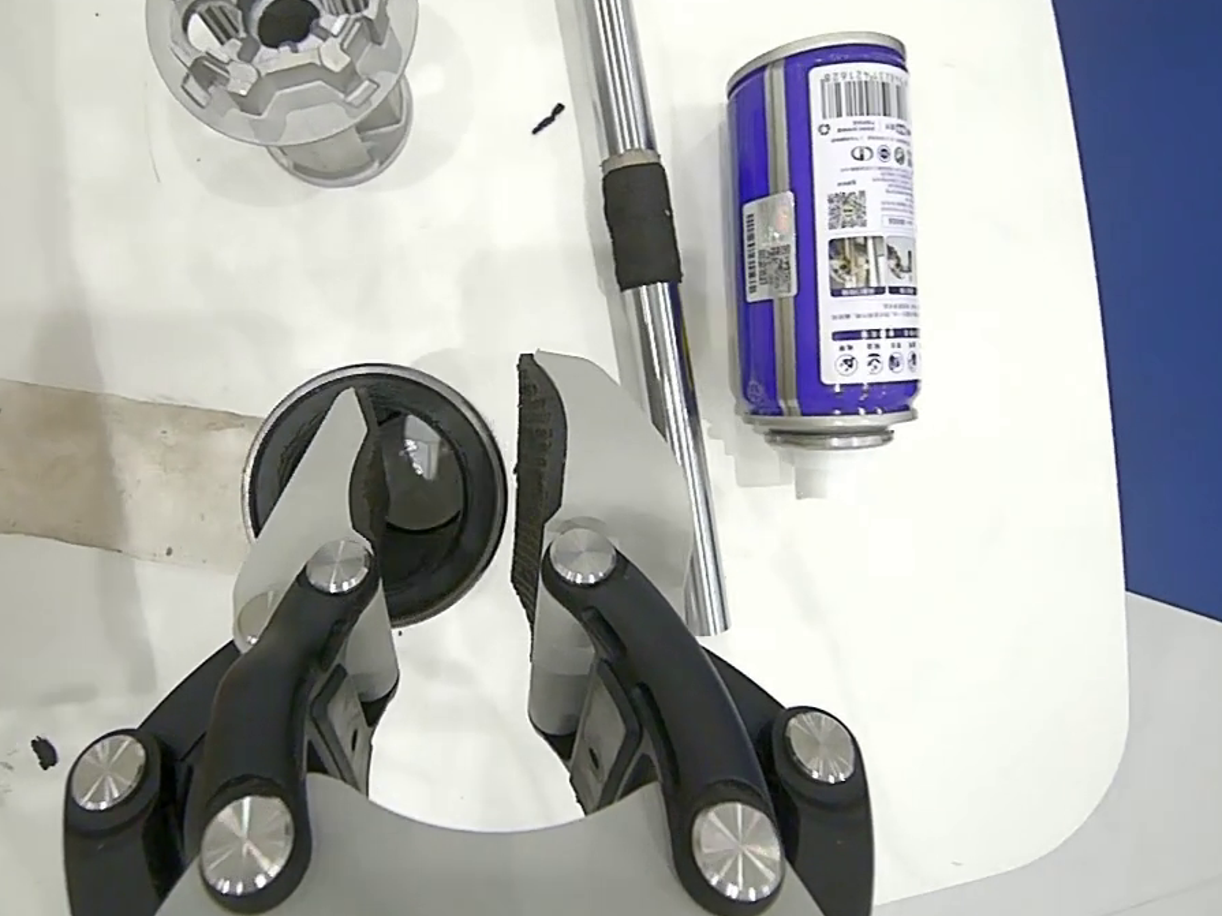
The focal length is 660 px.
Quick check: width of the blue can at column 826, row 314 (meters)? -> 0.042 meters
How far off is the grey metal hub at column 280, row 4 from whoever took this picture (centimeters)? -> 14.3 centimeters
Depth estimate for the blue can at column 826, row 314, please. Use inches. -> 6.0 inches
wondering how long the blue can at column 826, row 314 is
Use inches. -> 3.9 inches
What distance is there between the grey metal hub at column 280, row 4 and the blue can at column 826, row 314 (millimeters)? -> 142 millimeters
